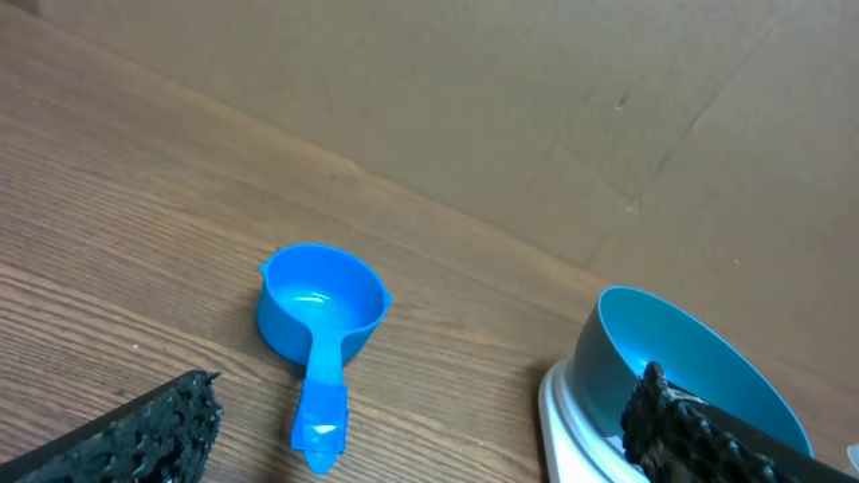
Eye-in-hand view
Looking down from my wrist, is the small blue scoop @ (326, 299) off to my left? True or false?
True.
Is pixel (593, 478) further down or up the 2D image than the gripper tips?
Pixel (593, 478) is further down in the 2D image.
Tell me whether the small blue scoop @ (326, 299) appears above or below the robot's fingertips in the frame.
In the frame, the small blue scoop @ (326, 299) is above the robot's fingertips.
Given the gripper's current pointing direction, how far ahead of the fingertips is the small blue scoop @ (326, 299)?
Still 0.220 metres.
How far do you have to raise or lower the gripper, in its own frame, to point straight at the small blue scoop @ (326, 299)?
It's 0.121 metres down.
